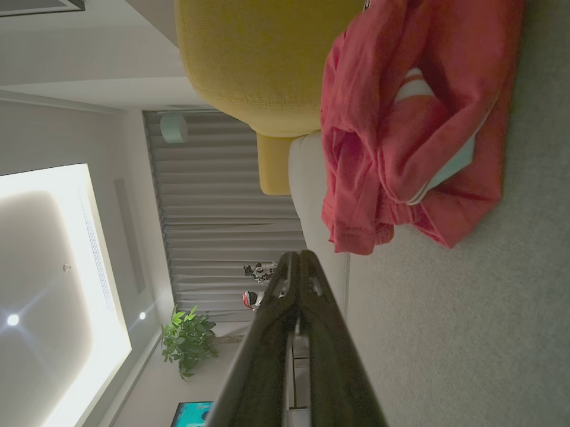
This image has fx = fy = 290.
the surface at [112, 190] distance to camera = 138.2 inches
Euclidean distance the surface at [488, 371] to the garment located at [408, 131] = 5.6 inches
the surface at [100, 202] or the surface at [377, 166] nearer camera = the surface at [377, 166]
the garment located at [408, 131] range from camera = 5.6 inches
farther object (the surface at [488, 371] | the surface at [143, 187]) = the surface at [143, 187]
